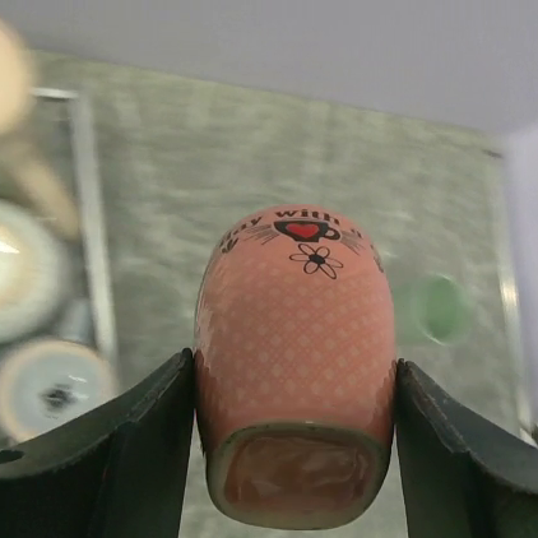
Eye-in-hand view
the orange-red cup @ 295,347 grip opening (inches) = 2.0
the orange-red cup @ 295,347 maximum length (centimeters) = 9.2
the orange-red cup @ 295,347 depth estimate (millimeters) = 120
